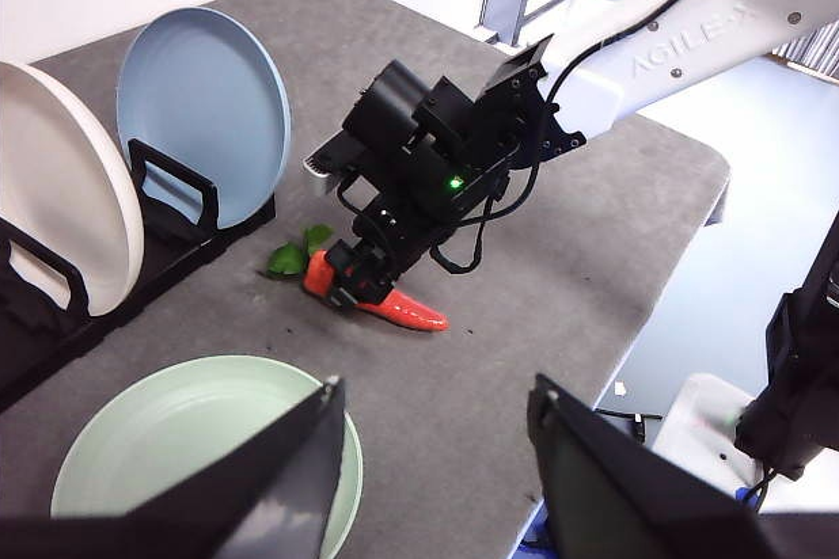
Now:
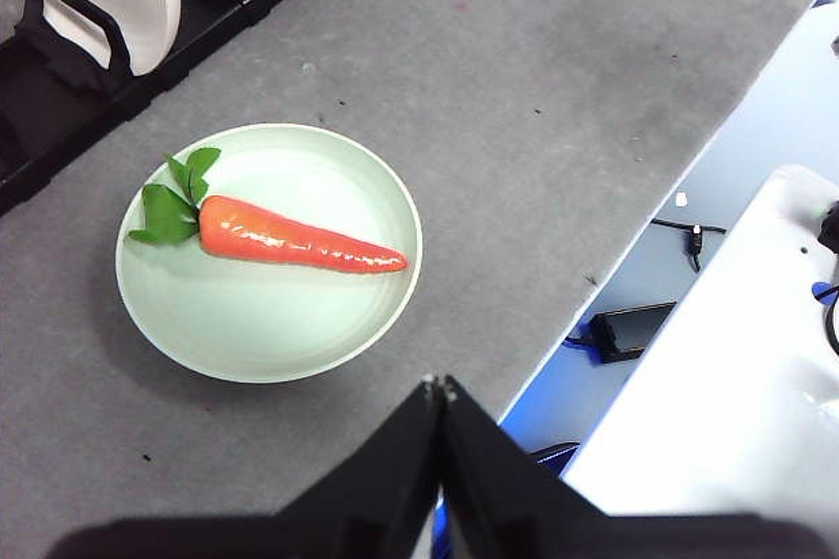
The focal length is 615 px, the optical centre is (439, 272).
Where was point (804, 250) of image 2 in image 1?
[723, 456]
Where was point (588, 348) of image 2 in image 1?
[545, 551]
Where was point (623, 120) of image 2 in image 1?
[548, 337]
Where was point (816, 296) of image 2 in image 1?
[743, 500]
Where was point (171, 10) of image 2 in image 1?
[134, 257]
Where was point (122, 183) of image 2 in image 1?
[67, 422]
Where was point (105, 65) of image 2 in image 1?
[62, 306]
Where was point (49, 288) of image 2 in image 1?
out of view
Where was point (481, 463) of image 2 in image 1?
on the gripper
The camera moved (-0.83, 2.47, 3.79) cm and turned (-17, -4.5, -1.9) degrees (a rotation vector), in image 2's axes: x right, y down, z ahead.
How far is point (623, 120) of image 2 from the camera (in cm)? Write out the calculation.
Same point in image 1: (548, 337)
Lens distortion: small
Without the rotation = (548, 337) rotated by (17, 4.5, 1.9) degrees = (601, 157)
Shift in y = 157 - 120 = 37 px
Pixels from centre = 157 - 272 = -115 px
Depth = (focal length * move down - pixels from centre * move ahead) / shift = (615 * 2.47 - (-115) * 3.79) / 37 = (1519.05 - (-435.85)) / 37 = 1954.9 / 37 = 52.8 cm
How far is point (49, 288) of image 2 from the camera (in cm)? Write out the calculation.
Same point in image 1: out of view, so can't triangulate
Estimated depth ≈ 41.2 cm
